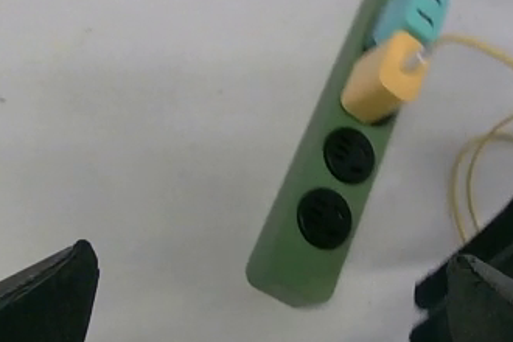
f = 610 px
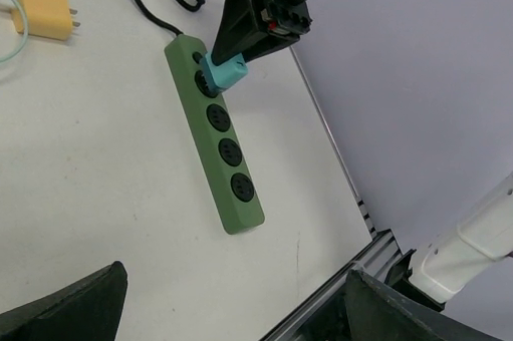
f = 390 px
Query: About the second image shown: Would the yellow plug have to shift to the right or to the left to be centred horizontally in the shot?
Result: right
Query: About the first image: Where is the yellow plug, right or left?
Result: right
